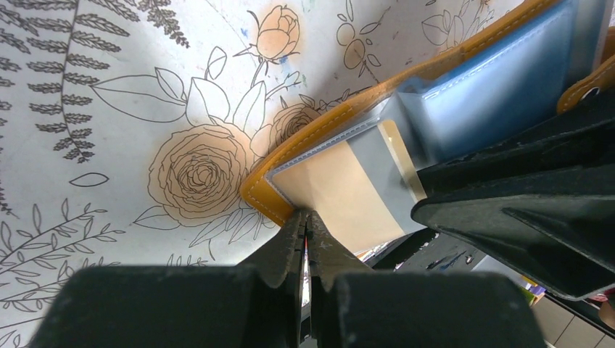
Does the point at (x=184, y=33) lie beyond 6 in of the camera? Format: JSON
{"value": false}
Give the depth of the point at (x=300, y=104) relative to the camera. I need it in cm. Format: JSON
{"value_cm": 12.8}
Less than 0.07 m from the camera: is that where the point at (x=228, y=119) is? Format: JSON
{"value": false}
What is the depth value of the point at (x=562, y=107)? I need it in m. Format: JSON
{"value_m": 0.127}
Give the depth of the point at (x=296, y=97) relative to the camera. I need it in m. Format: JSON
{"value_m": 0.125}
